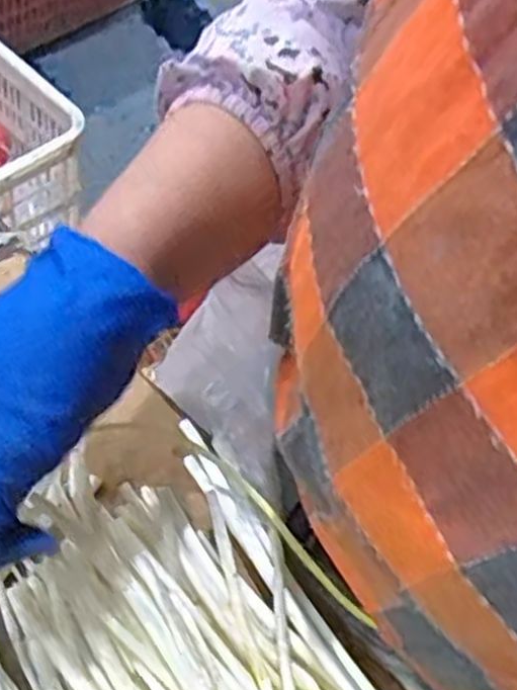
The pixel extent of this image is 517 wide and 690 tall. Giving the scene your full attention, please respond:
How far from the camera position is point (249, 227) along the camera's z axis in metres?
0.32

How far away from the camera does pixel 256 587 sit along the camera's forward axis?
0.32 m

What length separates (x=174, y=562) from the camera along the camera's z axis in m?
0.32

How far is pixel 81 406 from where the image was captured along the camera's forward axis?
0.25 meters

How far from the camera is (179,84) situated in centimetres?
32.5

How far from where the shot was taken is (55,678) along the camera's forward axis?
0.29m

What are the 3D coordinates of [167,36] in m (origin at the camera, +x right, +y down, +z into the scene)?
(-0.214, -0.657, 1.848)

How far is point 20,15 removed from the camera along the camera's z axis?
5.699 feet

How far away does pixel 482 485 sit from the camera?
7.65 inches

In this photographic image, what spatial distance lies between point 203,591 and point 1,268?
213mm

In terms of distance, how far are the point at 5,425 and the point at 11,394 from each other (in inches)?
0.40

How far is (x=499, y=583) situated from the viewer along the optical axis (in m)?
0.20

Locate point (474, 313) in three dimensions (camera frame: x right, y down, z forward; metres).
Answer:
(0.044, -0.005, 0.182)

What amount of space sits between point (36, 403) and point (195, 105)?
138 mm

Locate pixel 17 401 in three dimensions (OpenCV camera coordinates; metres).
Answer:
(-0.075, 0.018, 0.237)

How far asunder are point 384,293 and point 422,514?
59 millimetres

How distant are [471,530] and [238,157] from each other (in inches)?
6.61

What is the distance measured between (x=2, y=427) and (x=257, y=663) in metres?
0.14
